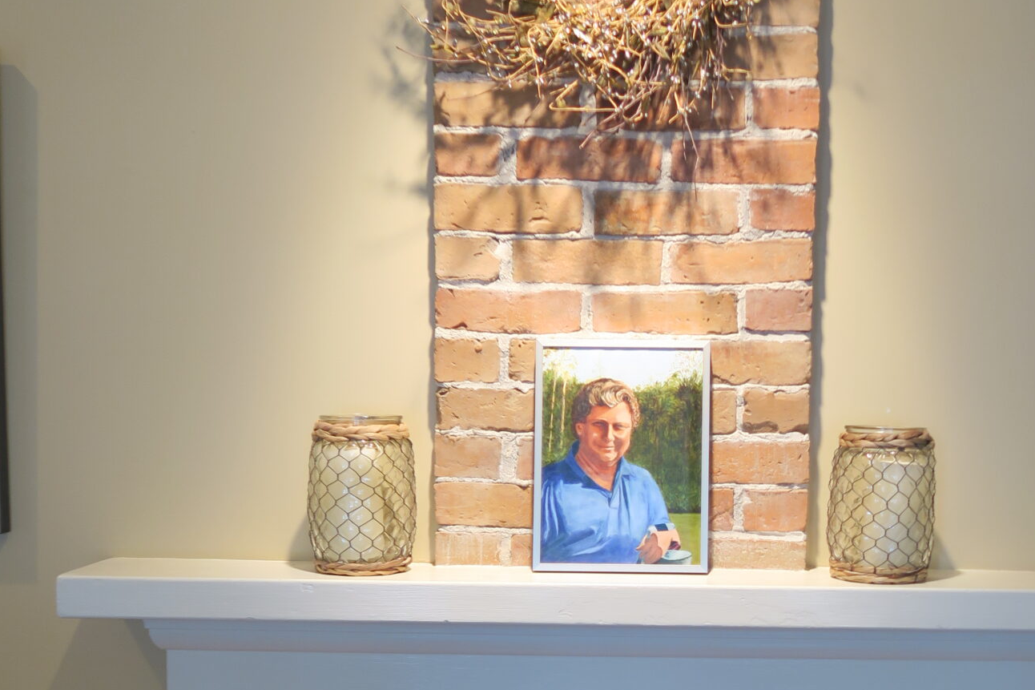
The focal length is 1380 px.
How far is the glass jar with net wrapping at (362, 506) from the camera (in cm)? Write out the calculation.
Opposite edges: (362, 417), (362, 575)
Real span ≈ 21.5 cm
Apparent span = 575 - 417 = 158 px
Distance from the camera = focal length · real span / apparent span = 1380 · 21.5 / 158 = 187.8 cm
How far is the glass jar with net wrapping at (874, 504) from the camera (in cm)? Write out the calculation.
Opposite edges: (878, 426), (878, 582)
Real span ≈ 21.3 cm
Apparent span = 582 - 426 = 156 px
Distance from the camera = focal length · real span / apparent span = 1380 · 21.3 / 156 = 188.4 cm
